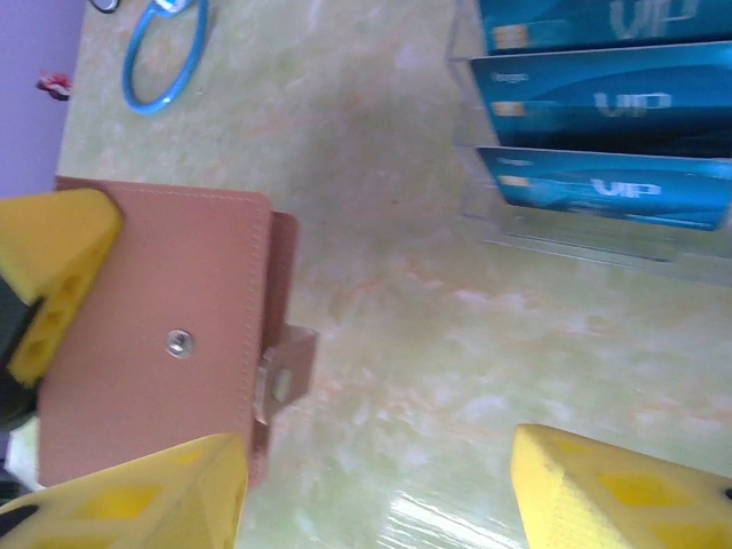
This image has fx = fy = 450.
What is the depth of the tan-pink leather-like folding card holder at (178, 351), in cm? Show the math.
Actual size ≈ 8.2 cm
Opposite edges: (68, 332), (313, 351)
Size in pixels = √((313 − 68)² + (351 − 332)²) = 246 px
Depth = focal length × actual size / size in pixels = 450 × 8.2 / 246 = 15.0 cm
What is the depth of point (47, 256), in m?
0.129
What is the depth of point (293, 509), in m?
0.274
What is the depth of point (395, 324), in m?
0.250
